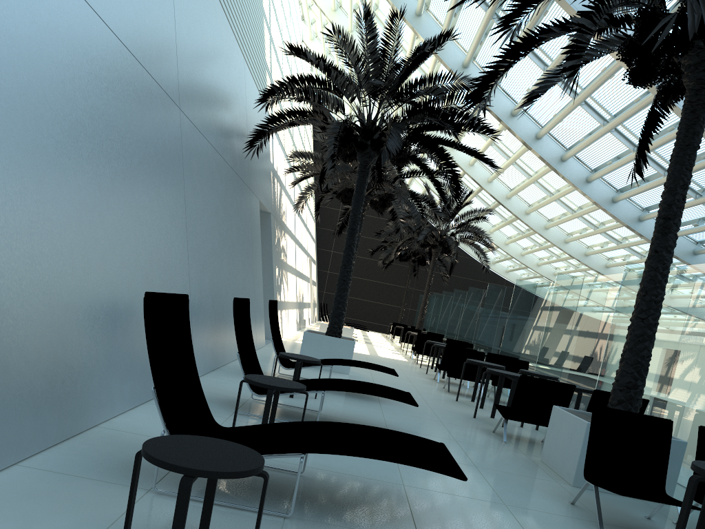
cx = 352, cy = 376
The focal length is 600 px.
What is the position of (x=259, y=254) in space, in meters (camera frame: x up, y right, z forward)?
(2.69, -2.06, 13.25)

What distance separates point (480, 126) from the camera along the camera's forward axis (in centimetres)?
1115

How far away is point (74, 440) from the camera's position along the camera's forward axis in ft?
13.8

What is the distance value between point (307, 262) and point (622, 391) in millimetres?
22966

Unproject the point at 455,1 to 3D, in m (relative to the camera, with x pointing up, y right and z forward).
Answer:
(9.10, 2.50, 14.57)

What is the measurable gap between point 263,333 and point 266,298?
92.5 inches

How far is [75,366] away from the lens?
434cm

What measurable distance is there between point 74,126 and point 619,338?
23.8 ft

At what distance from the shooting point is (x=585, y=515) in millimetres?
4905

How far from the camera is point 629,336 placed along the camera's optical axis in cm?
624

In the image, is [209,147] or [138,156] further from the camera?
[209,147]

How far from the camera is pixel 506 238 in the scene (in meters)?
29.4

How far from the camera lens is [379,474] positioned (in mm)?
4894

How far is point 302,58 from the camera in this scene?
32.8 ft

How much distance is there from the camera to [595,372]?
390 inches

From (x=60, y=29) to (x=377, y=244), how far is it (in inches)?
1273

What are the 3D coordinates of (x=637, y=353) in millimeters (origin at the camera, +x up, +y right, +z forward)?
(238, 2921, 6158)

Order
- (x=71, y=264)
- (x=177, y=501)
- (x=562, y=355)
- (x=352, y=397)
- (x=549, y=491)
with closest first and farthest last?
(x=177, y=501) < (x=71, y=264) < (x=549, y=491) < (x=352, y=397) < (x=562, y=355)

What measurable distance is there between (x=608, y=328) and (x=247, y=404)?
20.5 feet

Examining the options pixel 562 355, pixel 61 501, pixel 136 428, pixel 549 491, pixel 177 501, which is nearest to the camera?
pixel 177 501

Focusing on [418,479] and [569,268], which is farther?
[569,268]

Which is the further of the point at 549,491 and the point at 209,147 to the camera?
the point at 209,147

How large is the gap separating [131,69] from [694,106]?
547cm
